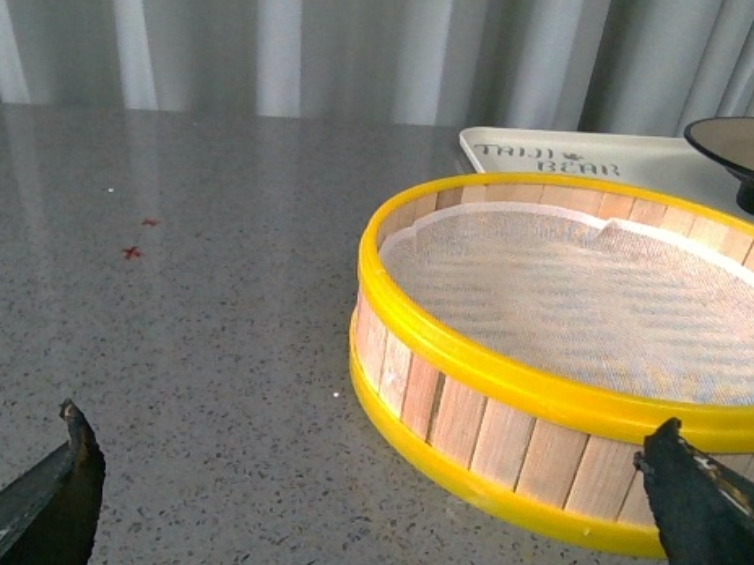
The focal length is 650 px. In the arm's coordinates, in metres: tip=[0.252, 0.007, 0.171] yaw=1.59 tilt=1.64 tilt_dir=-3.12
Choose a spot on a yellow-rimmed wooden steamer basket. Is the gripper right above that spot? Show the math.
Yellow-rimmed wooden steamer basket: pixel (528, 442)
Where the gripper would land: below the picture
Gap right in the picture ≈ 0.069 m
Gap up in the picture ≈ 0.100 m
Picture right, in the arm's axes = (cos(yaw), sin(yaw)) = (cos(1.59), sin(1.59)) = (-0.019, 1.000)
Picture up, in the arm's axes = (-sin(yaw), cos(yaw)) = (-1.000, -0.019)
Move = gap right × picture right + gap up × picture up = 0.069 × (-0.019, 1.000) + 0.100 × (-1.000, -0.019) = (-0.101, 0.067) m
Target = tip + move = (0.252, 0.007) + (-0.101, 0.067) = (0.151, 0.074) m
Length of the move = √((-0.101)² + 0.067²) = 0.121 m
Lined up (within 0.02 m)? 0.121 ≥ 0.02, so no
